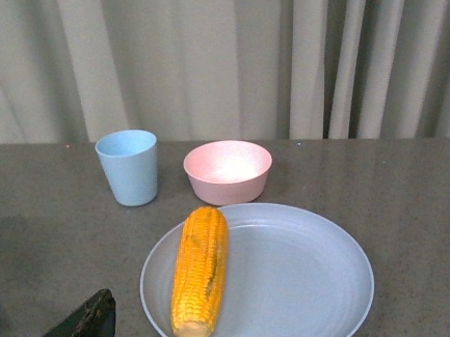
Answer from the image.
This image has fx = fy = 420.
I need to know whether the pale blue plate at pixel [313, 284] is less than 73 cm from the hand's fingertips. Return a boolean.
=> True
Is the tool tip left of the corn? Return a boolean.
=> False
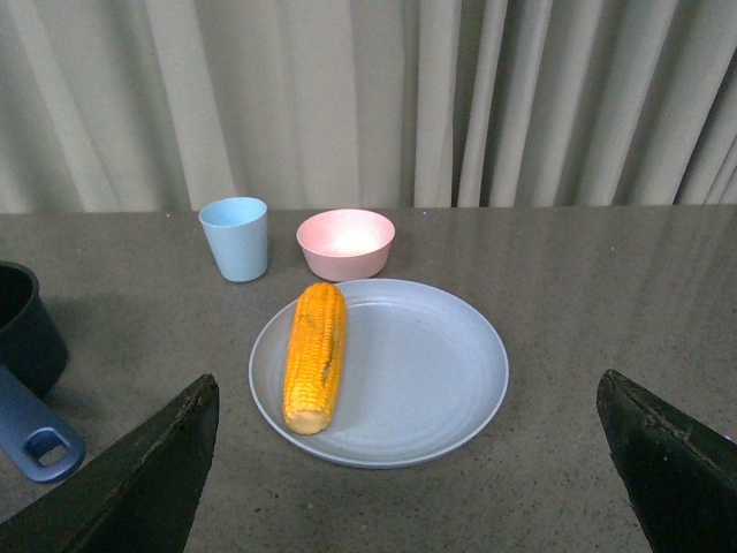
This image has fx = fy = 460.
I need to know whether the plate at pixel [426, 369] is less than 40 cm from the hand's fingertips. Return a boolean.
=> True
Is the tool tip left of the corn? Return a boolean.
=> False
